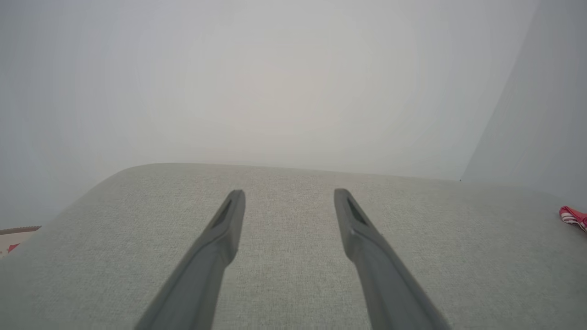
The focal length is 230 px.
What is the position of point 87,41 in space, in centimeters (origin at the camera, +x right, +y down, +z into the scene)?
(-51.3, -28.8, 53.5)

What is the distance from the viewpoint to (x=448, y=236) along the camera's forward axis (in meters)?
0.32

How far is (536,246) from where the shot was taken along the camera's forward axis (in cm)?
31.7

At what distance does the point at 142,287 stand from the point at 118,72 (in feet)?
1.95

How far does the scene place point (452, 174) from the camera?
0.77 metres

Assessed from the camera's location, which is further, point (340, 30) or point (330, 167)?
point (330, 167)

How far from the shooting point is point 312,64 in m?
0.60

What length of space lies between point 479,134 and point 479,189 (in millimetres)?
330

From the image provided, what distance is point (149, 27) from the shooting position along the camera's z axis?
530 millimetres

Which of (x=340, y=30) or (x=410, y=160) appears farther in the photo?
(x=410, y=160)

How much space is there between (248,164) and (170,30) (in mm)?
406

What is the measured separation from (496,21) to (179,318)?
87.3 centimetres

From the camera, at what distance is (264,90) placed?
2.039 feet

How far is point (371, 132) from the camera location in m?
0.69

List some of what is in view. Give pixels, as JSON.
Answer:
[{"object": "garment", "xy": [573, 217]}]

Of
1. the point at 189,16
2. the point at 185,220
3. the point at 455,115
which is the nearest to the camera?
the point at 185,220

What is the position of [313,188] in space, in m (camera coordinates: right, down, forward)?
(0.038, 0.057, 0.416)

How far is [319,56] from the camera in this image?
58.9 cm
